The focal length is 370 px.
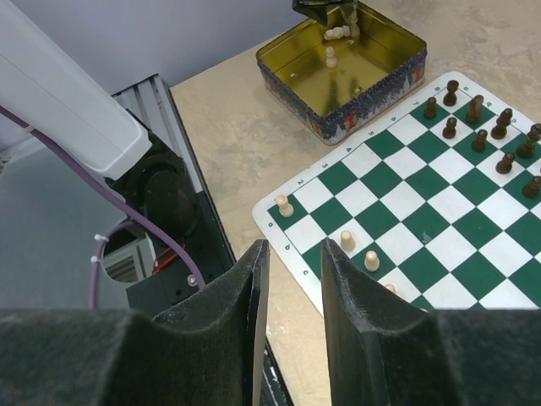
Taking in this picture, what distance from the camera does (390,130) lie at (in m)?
0.458

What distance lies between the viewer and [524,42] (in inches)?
18.54

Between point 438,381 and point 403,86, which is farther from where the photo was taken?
point 403,86

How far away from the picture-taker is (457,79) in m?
0.469

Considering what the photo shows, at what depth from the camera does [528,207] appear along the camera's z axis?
0.365 metres

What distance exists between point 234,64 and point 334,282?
22.26 inches

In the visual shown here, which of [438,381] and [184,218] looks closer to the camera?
[438,381]

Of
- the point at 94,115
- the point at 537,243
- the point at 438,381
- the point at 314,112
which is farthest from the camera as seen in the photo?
the point at 314,112

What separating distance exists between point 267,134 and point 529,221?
332 millimetres

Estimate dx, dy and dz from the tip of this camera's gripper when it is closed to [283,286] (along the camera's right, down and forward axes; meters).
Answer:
(0.005, 0.074, 0.252)

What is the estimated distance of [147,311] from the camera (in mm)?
420

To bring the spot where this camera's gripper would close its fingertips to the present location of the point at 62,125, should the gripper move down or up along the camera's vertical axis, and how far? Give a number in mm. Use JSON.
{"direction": "up", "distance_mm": 76}

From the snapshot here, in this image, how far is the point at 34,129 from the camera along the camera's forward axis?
287mm

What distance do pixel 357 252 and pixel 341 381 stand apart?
0.324 metres

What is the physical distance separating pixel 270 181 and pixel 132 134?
192 millimetres

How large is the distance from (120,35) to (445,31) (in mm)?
479

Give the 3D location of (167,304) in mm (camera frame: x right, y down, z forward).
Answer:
(-114, 114, 418)

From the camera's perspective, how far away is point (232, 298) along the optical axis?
8.6cm

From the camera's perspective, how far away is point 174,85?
661 millimetres

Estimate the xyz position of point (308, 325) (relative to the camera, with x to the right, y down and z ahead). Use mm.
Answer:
(40, 126, 374)

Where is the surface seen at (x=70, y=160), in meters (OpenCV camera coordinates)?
(-0.166, -0.035, 0.318)

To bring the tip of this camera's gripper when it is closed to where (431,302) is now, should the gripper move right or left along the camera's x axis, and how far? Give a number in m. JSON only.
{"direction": "right", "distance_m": 0.149}

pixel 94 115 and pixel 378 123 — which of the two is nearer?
pixel 94 115

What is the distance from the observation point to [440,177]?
0.409 meters

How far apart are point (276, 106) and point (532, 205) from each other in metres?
0.347

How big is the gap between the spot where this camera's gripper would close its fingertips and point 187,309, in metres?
0.075

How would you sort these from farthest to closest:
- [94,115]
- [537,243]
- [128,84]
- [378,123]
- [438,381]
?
[128,84], [378,123], [537,243], [94,115], [438,381]
